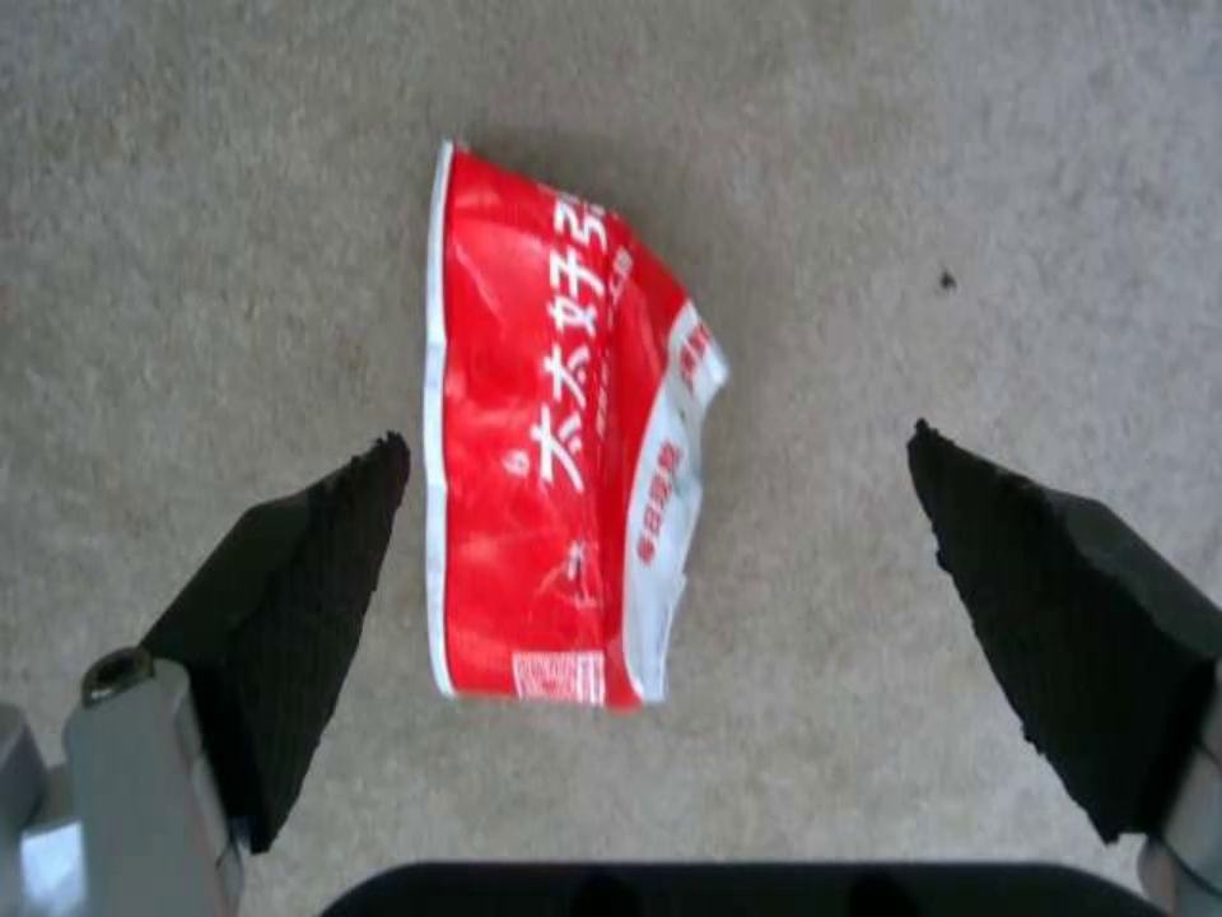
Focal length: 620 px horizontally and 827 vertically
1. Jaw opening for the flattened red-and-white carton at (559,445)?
9.7 cm wide.
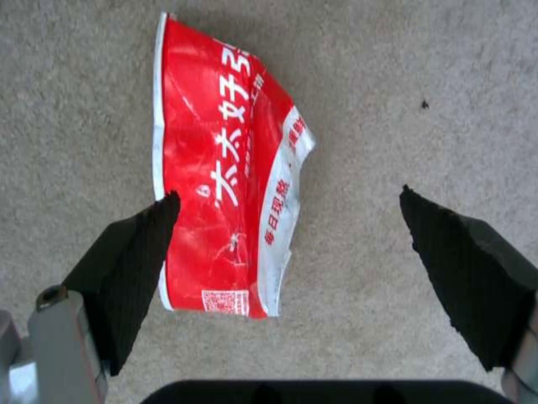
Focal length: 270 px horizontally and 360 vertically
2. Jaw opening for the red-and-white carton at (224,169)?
9.7 cm wide.
